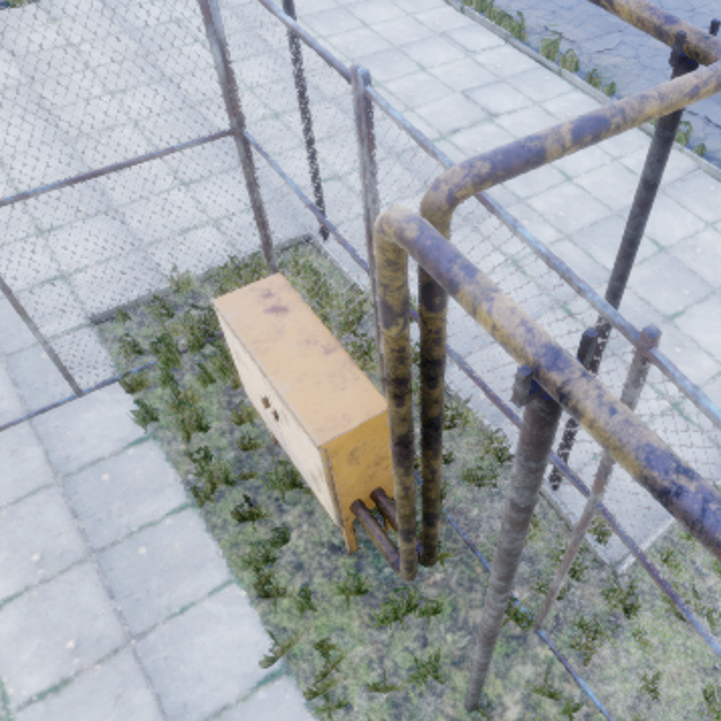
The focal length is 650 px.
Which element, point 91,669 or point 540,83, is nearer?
point 91,669

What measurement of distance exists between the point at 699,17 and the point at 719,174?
19.8 feet

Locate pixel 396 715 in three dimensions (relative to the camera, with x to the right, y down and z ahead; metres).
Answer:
(0.32, 3.02, 5.27)

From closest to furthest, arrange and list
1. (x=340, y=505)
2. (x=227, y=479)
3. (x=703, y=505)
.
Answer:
(x=703, y=505)
(x=340, y=505)
(x=227, y=479)

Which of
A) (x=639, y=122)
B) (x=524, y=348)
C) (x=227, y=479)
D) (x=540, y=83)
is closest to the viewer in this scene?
(x=524, y=348)

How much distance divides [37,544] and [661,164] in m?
6.39

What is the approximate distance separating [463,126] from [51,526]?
8.43 meters

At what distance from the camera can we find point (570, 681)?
5258 mm

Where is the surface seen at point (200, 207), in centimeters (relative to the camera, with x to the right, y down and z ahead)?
(-216, -214, 1002)

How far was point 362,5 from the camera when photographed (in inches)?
559

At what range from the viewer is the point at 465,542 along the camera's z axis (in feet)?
20.4

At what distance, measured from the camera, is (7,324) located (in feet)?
28.6

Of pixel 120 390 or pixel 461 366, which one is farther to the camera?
pixel 120 390

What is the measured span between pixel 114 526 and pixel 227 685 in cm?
203

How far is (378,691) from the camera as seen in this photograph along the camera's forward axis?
212 inches

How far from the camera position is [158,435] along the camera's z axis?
743 cm

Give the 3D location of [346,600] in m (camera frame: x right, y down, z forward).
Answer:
(-0.09, 2.16, 5.72)

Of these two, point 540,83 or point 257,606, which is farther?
point 540,83

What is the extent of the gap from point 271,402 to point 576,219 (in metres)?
6.00

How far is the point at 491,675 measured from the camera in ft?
17.6

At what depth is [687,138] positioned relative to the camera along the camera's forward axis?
10322 mm

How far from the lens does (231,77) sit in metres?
6.29

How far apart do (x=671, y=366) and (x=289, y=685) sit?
179 inches
